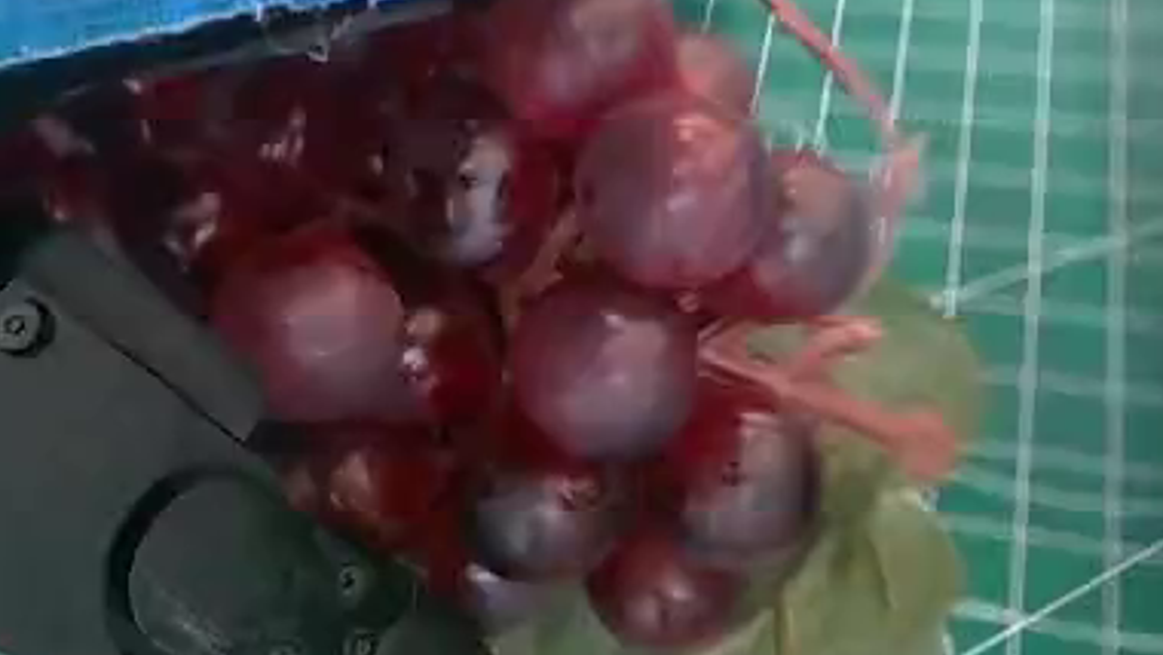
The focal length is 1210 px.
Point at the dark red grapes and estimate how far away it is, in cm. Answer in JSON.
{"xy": [589, 313], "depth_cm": 10.6}
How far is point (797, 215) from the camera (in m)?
0.11
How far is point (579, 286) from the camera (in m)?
0.11
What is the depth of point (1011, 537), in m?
0.13
